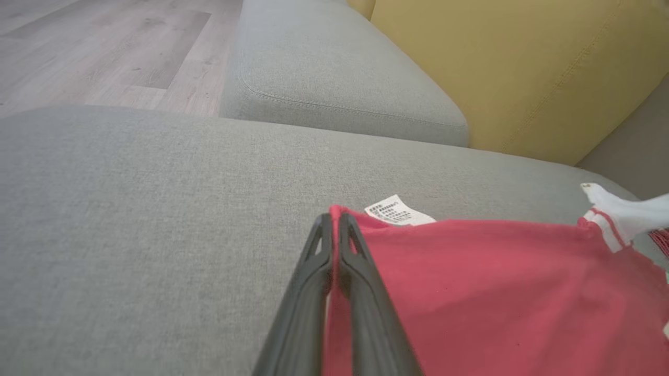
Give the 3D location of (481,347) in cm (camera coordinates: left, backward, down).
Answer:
(-9.7, -16.4, 9.7)

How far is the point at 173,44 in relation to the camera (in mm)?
1284

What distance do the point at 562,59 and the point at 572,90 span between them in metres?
0.065

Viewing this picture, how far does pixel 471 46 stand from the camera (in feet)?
2.219

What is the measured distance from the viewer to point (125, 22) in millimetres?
1348

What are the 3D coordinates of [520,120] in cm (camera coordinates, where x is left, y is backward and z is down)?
(-41.8, -56.1, -17.8)

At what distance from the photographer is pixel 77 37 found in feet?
3.595

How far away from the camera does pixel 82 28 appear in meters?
1.169

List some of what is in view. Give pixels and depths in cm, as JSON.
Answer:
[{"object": "yellow back cushion", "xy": [522, 67], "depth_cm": 54.1}]

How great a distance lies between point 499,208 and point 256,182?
0.877ft

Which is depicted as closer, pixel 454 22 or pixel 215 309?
pixel 215 309

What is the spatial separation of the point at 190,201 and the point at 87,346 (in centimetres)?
10.7

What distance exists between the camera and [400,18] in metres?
1.031

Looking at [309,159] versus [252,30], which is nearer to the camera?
[309,159]

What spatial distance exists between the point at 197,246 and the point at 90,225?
2.93 inches

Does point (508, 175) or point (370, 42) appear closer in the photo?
point (508, 175)

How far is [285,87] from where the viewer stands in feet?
1.526

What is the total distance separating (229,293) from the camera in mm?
158
